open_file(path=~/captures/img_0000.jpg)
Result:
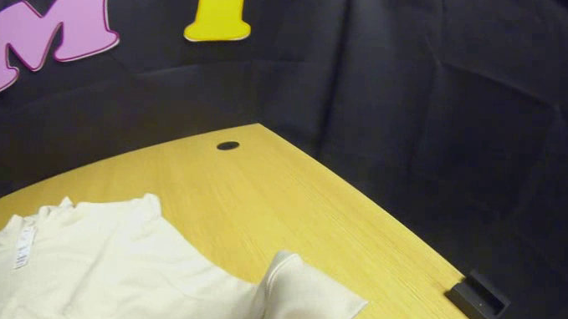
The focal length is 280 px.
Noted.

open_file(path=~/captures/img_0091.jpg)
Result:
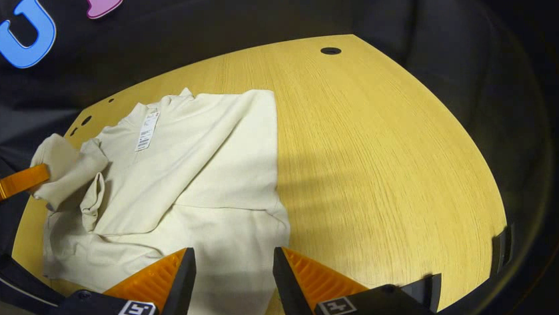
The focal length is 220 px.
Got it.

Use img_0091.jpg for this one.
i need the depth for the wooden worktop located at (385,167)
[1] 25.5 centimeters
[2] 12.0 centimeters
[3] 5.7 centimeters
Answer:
1
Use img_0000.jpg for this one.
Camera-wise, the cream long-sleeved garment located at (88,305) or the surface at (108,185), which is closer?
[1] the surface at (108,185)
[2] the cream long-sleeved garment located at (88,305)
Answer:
2
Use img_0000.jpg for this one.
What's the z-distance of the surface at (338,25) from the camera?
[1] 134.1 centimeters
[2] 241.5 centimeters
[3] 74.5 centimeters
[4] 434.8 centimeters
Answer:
3
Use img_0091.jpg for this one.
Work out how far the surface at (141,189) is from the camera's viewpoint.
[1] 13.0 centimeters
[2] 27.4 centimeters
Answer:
2
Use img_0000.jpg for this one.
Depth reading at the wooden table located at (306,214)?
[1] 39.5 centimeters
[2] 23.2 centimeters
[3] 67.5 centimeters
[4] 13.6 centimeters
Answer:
1
